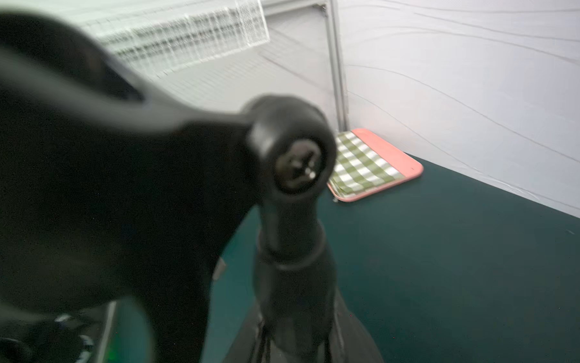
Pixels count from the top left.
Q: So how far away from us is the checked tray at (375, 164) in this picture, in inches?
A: 22.0 inches.
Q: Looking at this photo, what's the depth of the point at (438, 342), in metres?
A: 0.266 metres.
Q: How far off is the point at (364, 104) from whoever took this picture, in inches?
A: 26.2 inches.
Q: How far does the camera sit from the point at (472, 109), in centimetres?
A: 41.8 centimetres.
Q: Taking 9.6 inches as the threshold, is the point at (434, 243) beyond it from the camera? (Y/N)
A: Y.
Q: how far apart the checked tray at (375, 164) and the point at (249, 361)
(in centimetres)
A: 55.3 centimetres.
